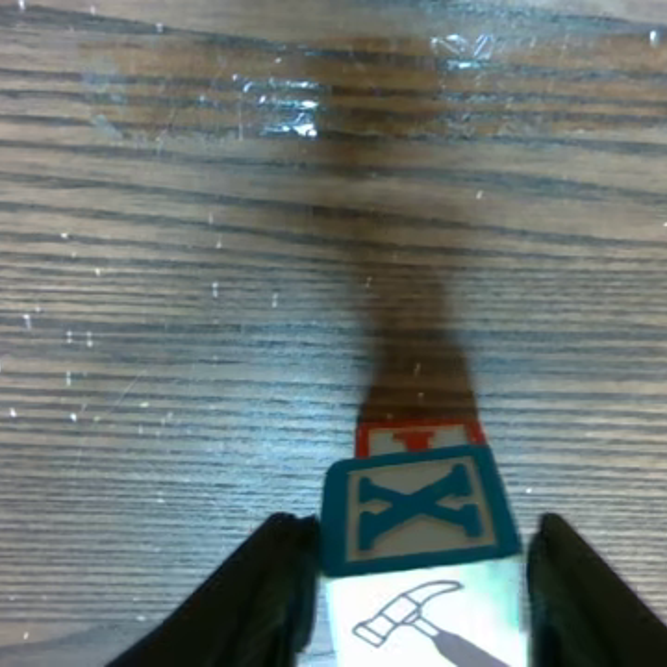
Need depth of the tower @ x=419, y=510 from the camera. Answer: 97 mm
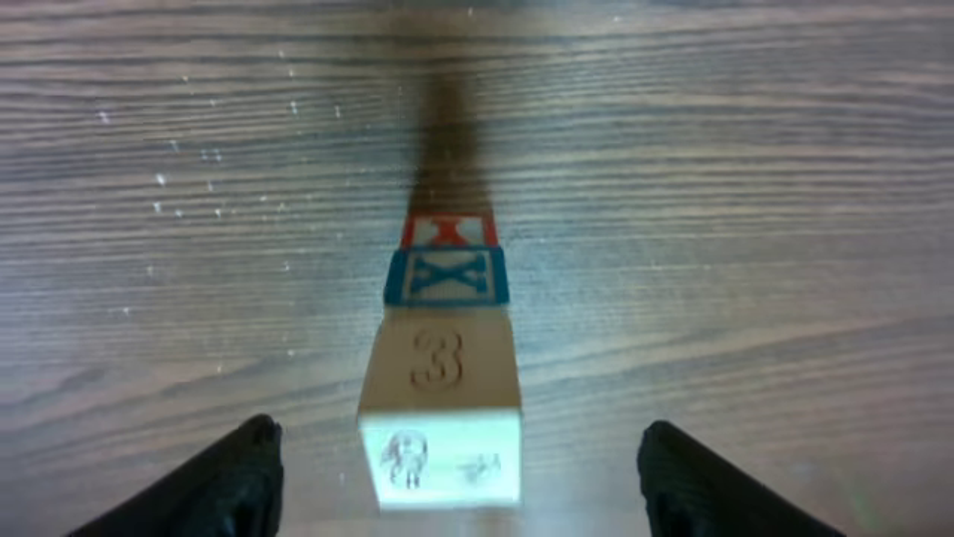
Need depth of the tower @ x=444, y=372 from the camera. Answer: 100 mm
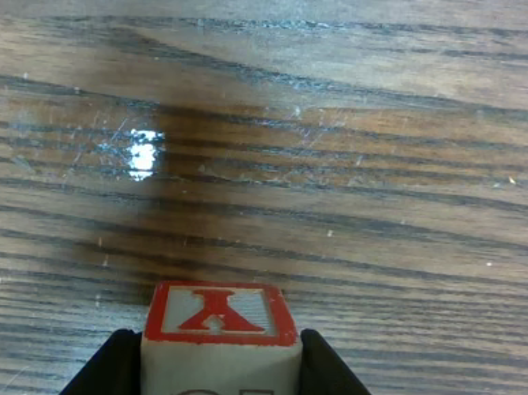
Need depth of the red-framed block @ x=218, y=313 from the camera. Answer: 88 mm
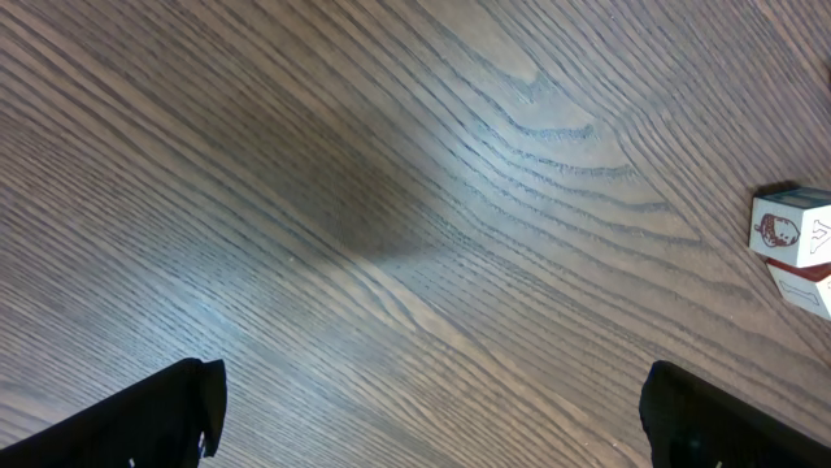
Need depth of the red-printed cube @ x=790, y=228 from the camera. Answer: 209 mm
